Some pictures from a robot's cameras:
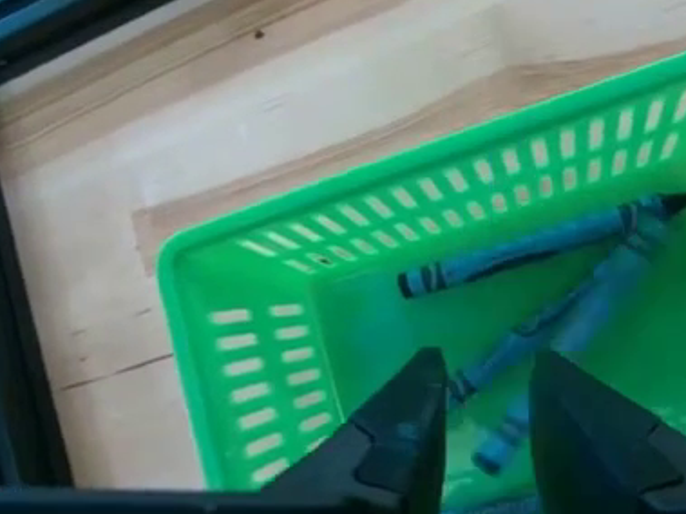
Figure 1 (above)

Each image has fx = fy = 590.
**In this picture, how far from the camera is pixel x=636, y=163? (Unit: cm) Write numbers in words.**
fifteen centimetres

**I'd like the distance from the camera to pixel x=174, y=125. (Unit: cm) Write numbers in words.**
twenty-two centimetres

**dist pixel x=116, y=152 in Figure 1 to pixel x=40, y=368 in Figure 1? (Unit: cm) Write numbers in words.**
eight centimetres

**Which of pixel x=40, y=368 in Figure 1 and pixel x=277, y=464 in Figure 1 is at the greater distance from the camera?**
pixel x=40, y=368 in Figure 1

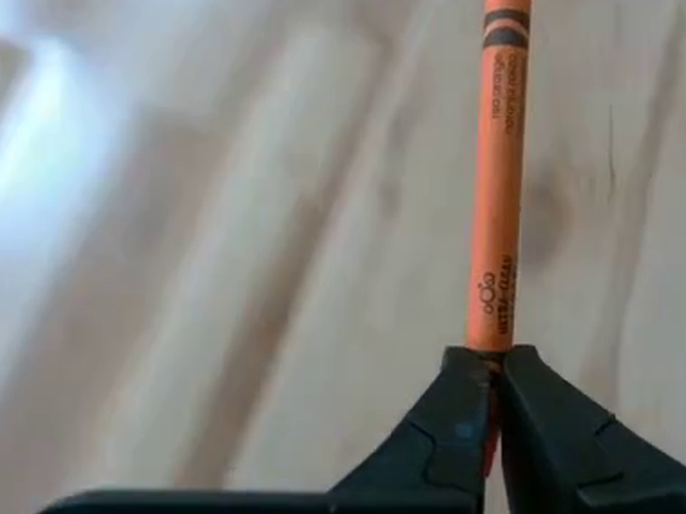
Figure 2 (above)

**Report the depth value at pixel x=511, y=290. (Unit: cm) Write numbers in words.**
ten centimetres

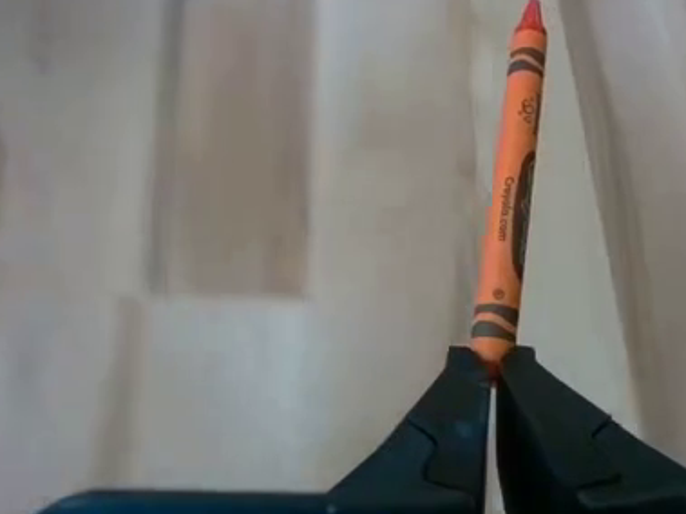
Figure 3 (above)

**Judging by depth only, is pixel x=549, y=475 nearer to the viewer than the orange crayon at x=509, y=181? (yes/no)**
yes

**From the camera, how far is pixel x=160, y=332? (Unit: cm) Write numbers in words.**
fifteen centimetres

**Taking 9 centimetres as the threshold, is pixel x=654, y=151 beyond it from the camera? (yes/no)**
yes

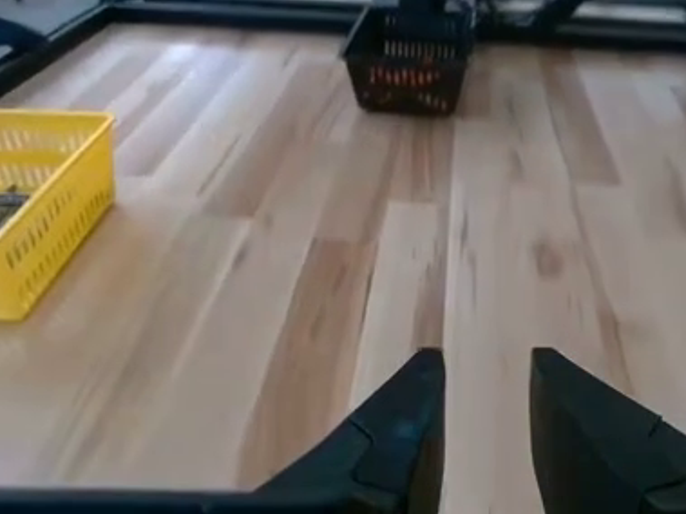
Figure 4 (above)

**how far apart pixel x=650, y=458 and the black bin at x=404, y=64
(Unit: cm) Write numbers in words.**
forty-eight centimetres

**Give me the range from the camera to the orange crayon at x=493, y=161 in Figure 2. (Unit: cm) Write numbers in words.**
ten centimetres

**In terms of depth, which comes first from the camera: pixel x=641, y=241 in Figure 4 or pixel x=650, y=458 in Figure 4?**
pixel x=650, y=458 in Figure 4

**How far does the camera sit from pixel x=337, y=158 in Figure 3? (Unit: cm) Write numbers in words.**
seventeen centimetres

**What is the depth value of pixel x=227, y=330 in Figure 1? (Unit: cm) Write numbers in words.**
sixteen centimetres

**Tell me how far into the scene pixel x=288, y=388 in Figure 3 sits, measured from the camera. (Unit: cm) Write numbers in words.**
fourteen centimetres

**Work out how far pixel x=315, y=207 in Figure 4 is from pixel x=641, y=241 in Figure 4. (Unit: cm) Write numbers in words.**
twenty-three centimetres

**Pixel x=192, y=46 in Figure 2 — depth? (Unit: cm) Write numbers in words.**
twenty-four centimetres

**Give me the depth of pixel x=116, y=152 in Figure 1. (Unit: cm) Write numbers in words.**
twenty-three centimetres

